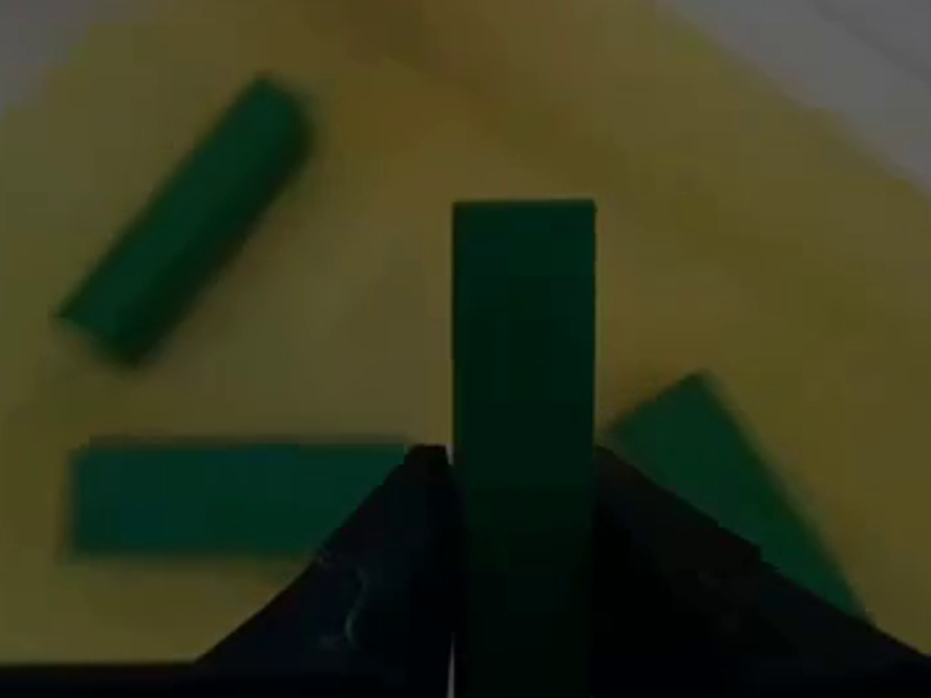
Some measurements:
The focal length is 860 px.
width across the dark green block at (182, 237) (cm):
2
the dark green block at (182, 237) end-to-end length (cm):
7
